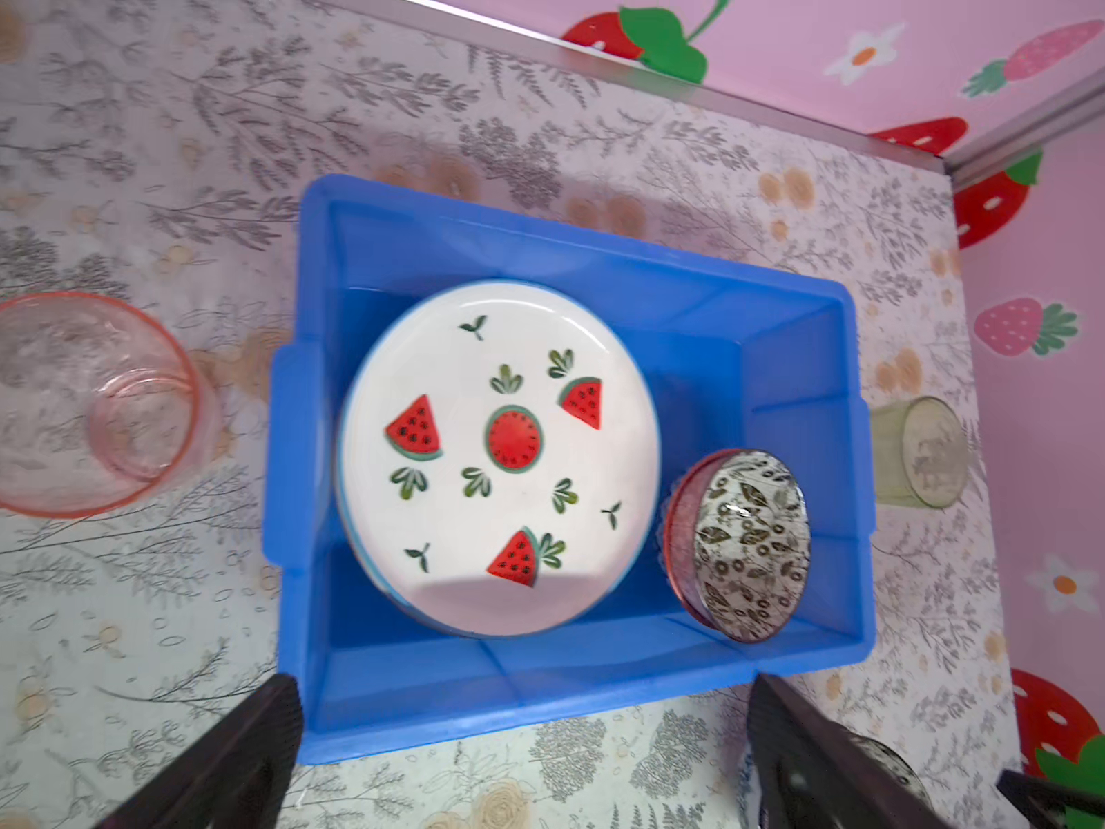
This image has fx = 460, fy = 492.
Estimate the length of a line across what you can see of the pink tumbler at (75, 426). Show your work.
Real span ≈ 10.5 cm
Edge pixels: (15, 299), (115, 508)
Span in the image = √((115 − 15)² + (508 − 299)²) = 232 px
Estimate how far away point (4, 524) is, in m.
0.24
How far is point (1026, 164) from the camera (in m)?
0.55
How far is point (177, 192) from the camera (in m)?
0.28
